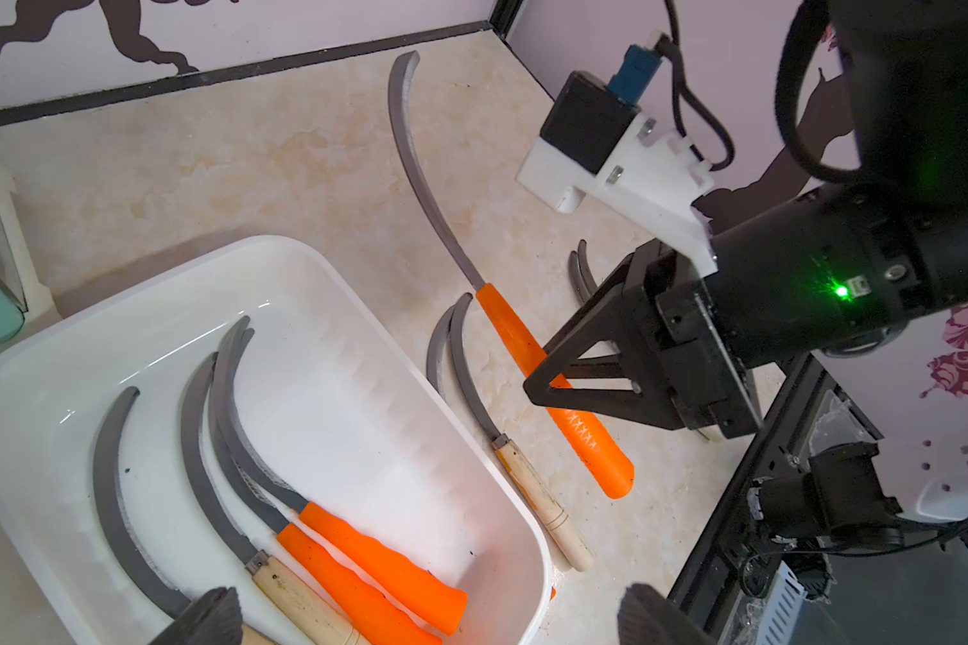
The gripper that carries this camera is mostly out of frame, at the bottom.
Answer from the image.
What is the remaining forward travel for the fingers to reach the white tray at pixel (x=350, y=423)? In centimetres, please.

25.6 centimetres

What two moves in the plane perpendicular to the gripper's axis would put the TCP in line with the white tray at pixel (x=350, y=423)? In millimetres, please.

left 65 millimetres / down 124 millimetres

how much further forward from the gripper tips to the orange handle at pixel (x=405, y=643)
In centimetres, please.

12.9 centimetres

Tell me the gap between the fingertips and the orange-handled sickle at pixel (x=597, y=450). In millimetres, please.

184 millimetres

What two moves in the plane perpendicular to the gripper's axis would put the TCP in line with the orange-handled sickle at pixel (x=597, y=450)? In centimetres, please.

right 10.0 centimetres / down 6.4 centimetres

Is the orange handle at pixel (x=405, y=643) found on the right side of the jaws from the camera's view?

no

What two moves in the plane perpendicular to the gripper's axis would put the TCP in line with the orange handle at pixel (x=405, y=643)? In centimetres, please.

left 1.4 centimetres / down 21.5 centimetres

